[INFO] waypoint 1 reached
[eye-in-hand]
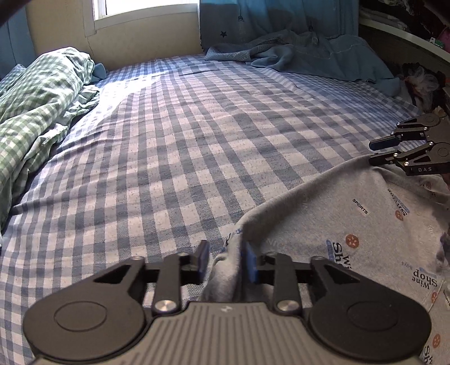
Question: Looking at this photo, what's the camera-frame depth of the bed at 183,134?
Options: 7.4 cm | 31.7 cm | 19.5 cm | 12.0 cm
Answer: 31.7 cm

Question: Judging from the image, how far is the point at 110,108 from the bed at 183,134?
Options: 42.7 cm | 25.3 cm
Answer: 25.3 cm

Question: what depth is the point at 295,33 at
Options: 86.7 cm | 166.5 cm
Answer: 86.7 cm

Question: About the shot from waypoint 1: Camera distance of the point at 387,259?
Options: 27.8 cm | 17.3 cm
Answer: 17.3 cm

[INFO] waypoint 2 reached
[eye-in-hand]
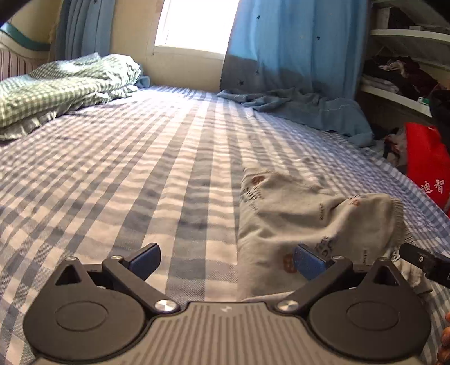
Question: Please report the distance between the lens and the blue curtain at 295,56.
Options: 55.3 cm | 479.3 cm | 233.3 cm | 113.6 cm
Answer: 113.6 cm

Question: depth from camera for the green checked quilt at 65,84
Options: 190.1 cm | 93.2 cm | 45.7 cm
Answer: 45.7 cm

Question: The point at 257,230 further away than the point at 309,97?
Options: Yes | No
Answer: No

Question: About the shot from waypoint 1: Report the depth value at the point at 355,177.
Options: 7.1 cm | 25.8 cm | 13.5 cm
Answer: 25.8 cm

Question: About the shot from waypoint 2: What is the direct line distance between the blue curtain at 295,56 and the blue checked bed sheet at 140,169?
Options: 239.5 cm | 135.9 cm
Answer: 135.9 cm

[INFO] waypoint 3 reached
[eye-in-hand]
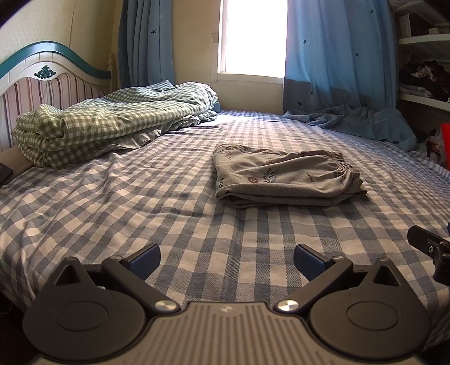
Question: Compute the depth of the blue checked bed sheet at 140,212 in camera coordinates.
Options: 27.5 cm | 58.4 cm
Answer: 27.5 cm

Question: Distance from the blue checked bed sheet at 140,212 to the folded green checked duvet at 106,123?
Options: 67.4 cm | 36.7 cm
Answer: 36.7 cm

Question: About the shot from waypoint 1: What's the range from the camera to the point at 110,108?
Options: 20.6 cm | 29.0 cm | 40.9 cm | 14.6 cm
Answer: 40.9 cm

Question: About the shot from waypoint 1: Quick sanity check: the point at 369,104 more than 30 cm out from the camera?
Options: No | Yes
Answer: Yes

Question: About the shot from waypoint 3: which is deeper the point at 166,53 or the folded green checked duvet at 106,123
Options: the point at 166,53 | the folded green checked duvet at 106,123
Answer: the point at 166,53

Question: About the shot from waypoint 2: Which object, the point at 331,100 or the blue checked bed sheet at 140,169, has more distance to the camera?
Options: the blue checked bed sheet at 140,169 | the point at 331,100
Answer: the point at 331,100

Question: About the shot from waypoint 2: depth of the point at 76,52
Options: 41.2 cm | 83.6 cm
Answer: 83.6 cm

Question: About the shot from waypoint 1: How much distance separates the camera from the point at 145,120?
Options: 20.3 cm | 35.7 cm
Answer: 35.7 cm

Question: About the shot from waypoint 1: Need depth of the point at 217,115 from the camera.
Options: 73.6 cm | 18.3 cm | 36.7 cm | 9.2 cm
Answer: 36.7 cm

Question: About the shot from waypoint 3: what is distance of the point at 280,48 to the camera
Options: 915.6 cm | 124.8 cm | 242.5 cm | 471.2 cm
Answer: 124.8 cm

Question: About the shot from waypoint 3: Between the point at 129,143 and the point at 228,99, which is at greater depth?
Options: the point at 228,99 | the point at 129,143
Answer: the point at 228,99

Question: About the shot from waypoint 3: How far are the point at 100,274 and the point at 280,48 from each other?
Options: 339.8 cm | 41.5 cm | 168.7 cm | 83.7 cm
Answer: 168.7 cm

